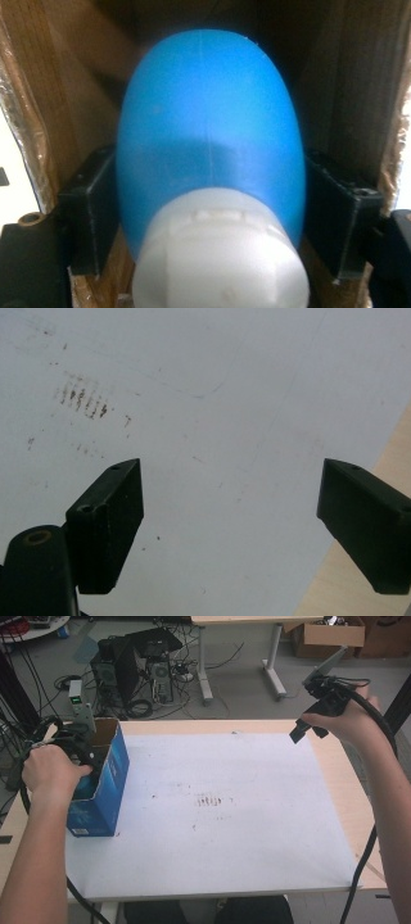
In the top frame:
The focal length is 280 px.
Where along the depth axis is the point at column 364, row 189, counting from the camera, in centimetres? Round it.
7 cm.
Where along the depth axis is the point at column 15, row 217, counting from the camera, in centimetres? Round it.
29 cm.
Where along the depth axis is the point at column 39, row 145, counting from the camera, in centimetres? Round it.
7 cm.
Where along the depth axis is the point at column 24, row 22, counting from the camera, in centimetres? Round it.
7 cm.
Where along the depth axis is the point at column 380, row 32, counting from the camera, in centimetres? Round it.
7 cm.
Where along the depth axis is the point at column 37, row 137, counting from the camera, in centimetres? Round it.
7 cm.
